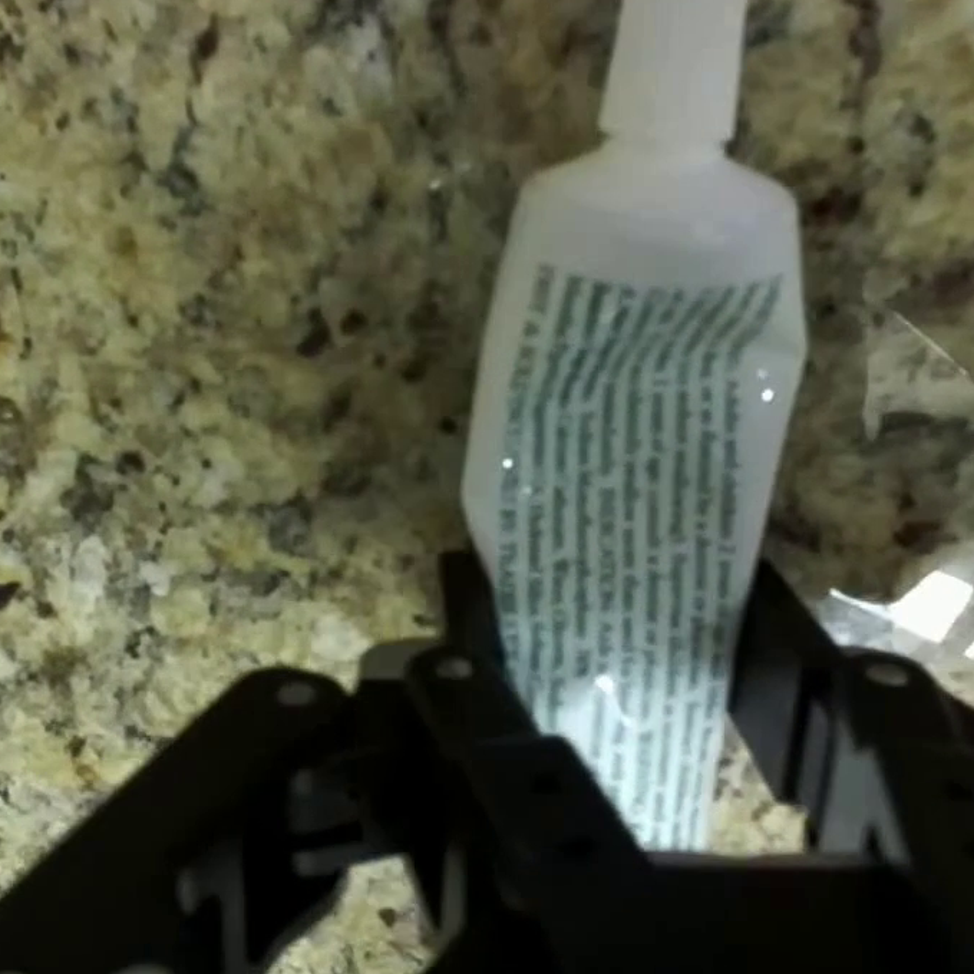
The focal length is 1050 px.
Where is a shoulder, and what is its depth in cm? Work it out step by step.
Position in the image: (656, 217)
Endpoints: (529, 183), (792, 195)
Size in the image = √((792 − 529)² + (195 − 183)²) = 263 px
Actual size ≈ 3.4 cm
Distance = focal length × actual size / size in the image = 1050 × 3.4 / 263 = 13.6 cm
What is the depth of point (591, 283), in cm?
13.6
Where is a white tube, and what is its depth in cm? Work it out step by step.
Position in the image: (634, 412)
Endpoints: (478, 375), (787, 434)
Size in the image = √((787 − 478)² + (434 − 375)²) = 315 px
Actual size ≈ 4.3 cm
Distance = focal length × actual size / size in the image = 1050 × 4.3 / 315 = 14.3 cm
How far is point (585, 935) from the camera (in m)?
0.08
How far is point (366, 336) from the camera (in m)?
0.17
